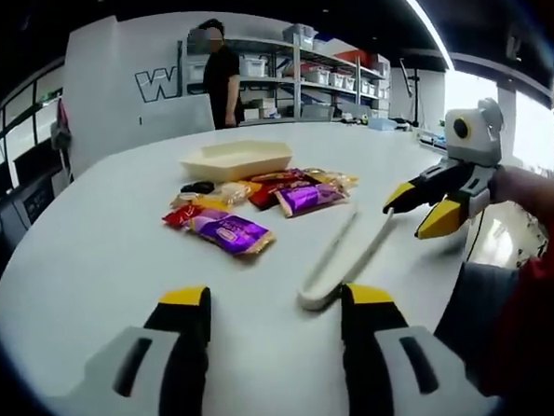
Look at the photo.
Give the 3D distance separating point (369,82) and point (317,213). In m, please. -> 4.898m.
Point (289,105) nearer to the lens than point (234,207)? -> No.
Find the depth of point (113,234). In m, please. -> 0.178m.
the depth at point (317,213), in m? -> 0.221m.
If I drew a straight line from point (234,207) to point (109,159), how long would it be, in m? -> 0.867m.
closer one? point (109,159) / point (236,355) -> Point (236,355).
